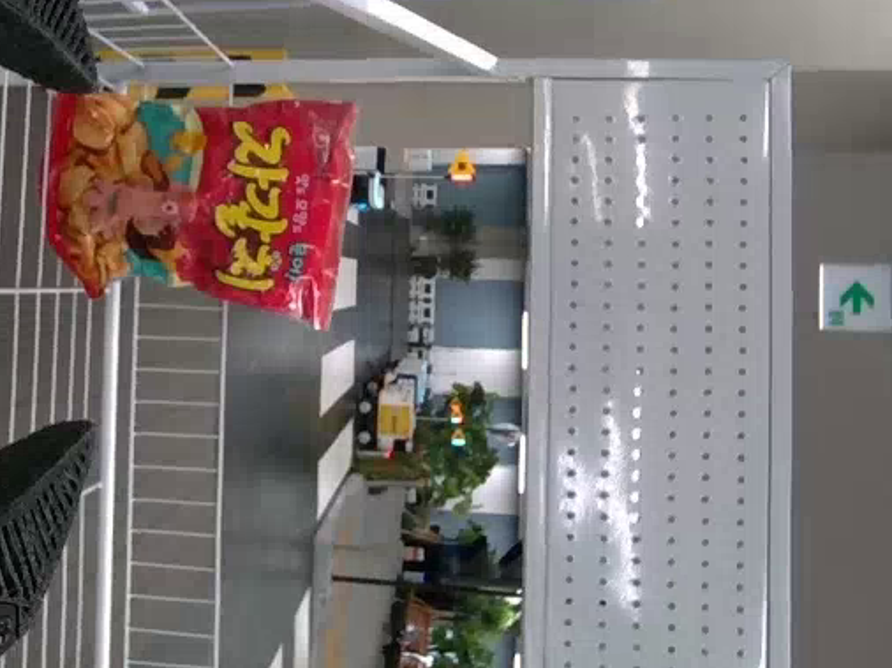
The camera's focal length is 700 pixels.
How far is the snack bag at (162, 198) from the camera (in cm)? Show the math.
Real size ≈ 21.6 cm
Edge pixels: (45, 186), (343, 217)
Apparent size = √((343 - 45)² + (217 - 186)²) = 300 px
Depth = focal length · real size / apparent size = 700 · 21.6 / 300 = 50.4 cm
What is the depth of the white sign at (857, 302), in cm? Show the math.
Real size ≈ 21.9 cm
Edge pixels: (857, 265), (857, 330)
Apparent size = 330 - 265 = 65 px
Depth = focal length · real size / apparent size = 700 · 21.9 / 65 = 235.8 cm
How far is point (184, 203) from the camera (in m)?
0.470
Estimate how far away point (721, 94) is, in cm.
52.6
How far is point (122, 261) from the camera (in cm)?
50.0
